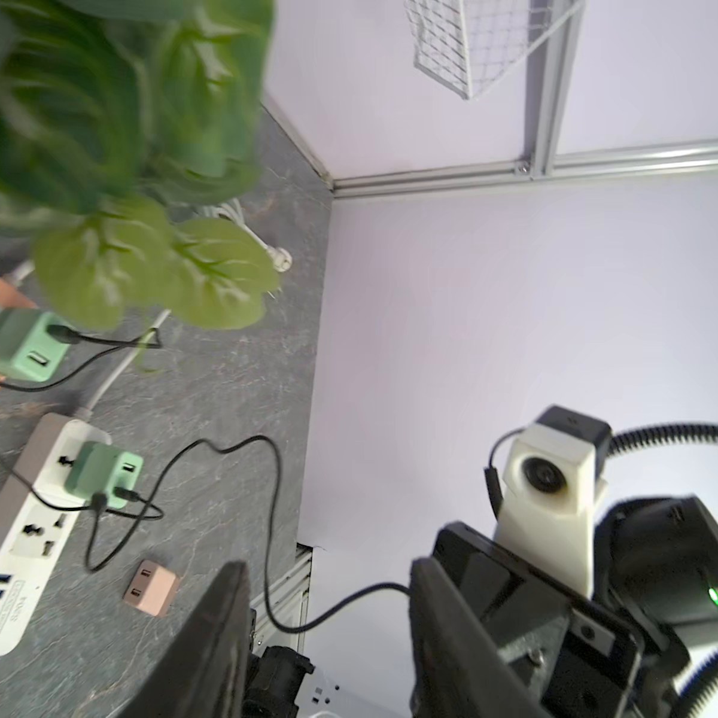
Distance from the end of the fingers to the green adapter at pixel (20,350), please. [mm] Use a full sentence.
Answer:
The separation between the fingertips and the green adapter at pixel (20,350) measures 243 millimeters.
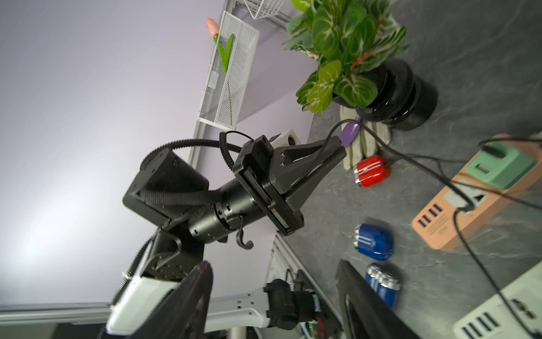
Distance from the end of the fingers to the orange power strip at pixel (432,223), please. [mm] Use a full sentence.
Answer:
The separation between the fingertips and the orange power strip at pixel (432,223) measures 299 millimeters.
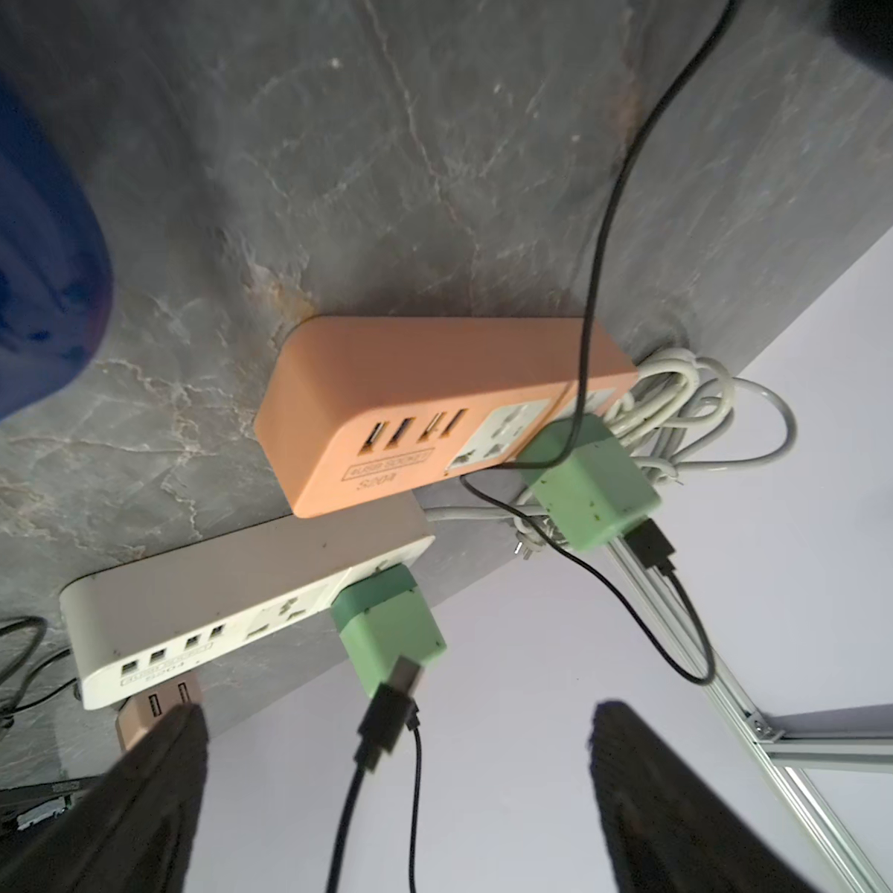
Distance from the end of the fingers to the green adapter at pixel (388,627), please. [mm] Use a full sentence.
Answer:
The separation between the fingertips and the green adapter at pixel (388,627) measures 144 millimeters.
